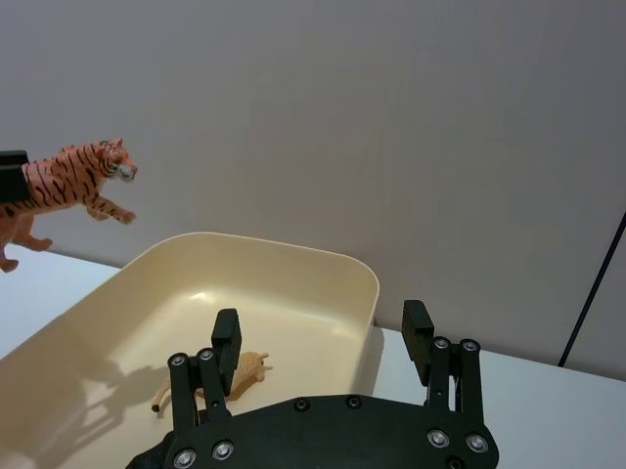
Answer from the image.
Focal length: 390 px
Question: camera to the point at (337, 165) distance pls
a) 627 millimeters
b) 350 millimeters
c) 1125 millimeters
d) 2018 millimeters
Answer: b

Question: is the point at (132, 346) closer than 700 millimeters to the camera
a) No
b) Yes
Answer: b

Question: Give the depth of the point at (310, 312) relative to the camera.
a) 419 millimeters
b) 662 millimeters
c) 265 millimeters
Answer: a

